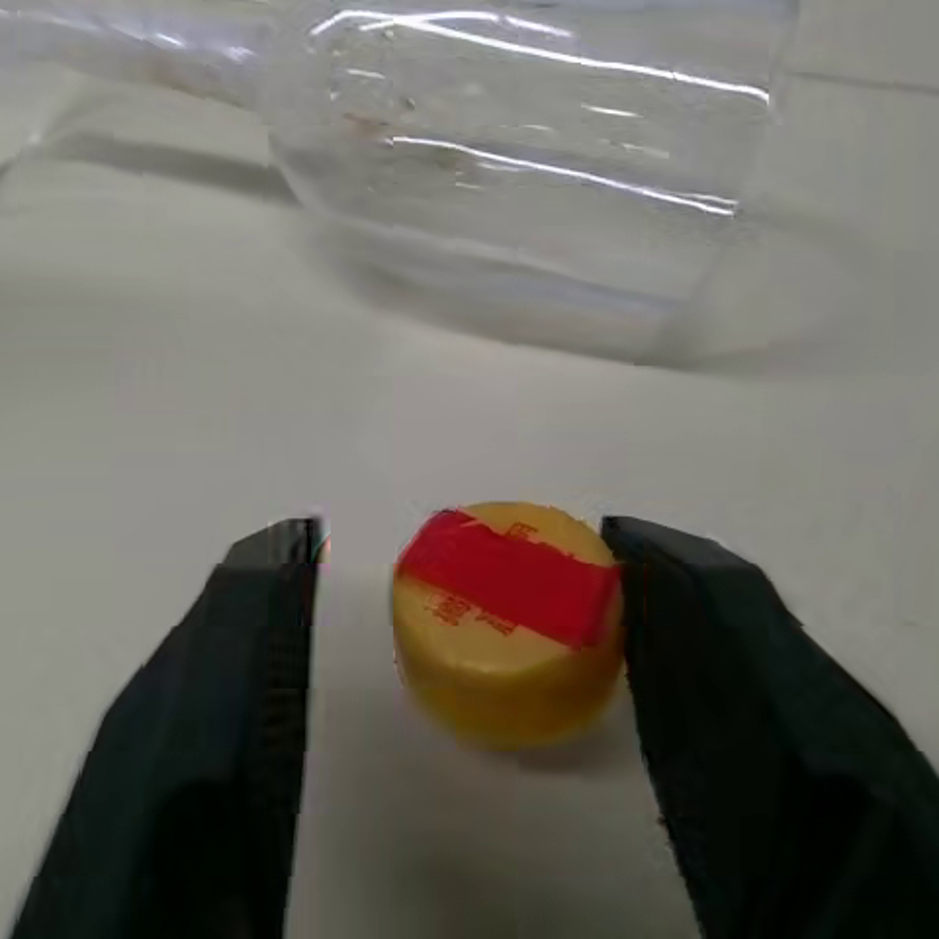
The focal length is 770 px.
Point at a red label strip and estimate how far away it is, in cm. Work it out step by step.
Position in the image: (556, 595)
Opposite edges: (410, 542), (604, 611)
Apparent size = √((604 - 410)² + (611 - 542)²) = 206 px
Physical size ≈ 2.5 cm
Distance = focal length × physical size / apparent size = 770 × 2.5 / 206 = 9.3 cm
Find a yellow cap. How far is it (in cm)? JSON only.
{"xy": [507, 685], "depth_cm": 8.5}
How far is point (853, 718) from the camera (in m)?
0.064
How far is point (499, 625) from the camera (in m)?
0.087
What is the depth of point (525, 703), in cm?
8.6
